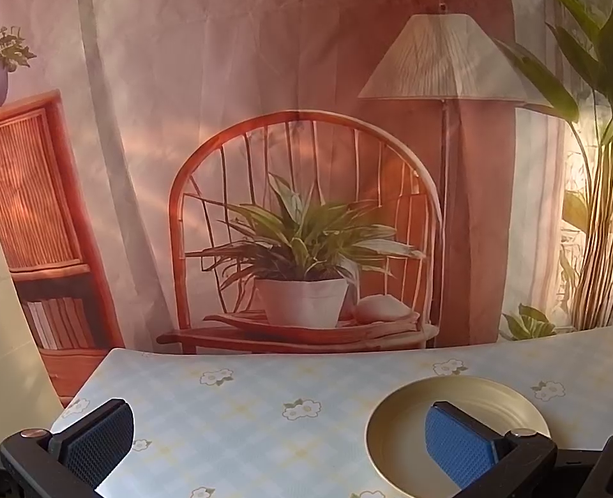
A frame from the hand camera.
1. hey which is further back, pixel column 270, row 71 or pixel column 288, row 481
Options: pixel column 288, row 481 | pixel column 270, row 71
pixel column 270, row 71
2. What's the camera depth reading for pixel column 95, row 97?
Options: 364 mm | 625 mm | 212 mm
625 mm
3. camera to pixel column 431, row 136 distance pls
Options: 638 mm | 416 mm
638 mm
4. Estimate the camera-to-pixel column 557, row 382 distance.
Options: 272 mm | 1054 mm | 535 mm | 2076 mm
535 mm
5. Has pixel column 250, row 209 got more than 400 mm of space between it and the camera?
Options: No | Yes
Yes
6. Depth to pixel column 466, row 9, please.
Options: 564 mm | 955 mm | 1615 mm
564 mm
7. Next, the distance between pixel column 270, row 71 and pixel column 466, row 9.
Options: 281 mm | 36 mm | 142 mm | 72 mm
281 mm
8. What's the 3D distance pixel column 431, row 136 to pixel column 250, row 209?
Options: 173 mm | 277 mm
277 mm
